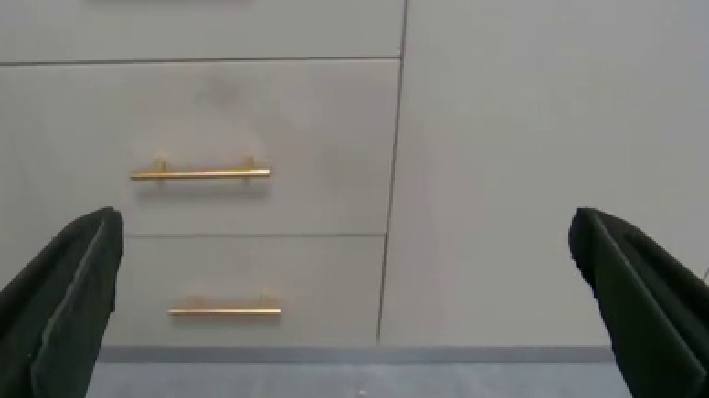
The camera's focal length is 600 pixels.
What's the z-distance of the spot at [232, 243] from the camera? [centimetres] I'd estimate 71.6 centimetres.
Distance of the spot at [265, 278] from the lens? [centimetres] The spot at [265, 278] sits about 75.3 centimetres away.
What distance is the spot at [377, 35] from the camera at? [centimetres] About 56.2 centimetres from the camera.
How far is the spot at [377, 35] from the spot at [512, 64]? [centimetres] approx 13.2 centimetres
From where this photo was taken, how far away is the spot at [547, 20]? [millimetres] Roughly 561 millimetres.
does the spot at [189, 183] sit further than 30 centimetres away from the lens yes
